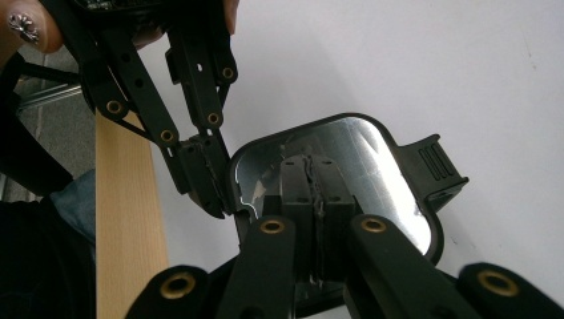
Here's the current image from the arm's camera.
(1) Can you tell if the surface at column 196, row 41 is more than 0.2 m away from the camera? Answer yes or no.
Solution: no
(2) how far between the mirrored lid at pixel column 369, row 172 and the surface at column 386, row 156
Solution: 0.015 m
(3) For the log: distance between the surface at column 347, row 205 and the surface at column 257, row 223?
Solution: 0.024 m
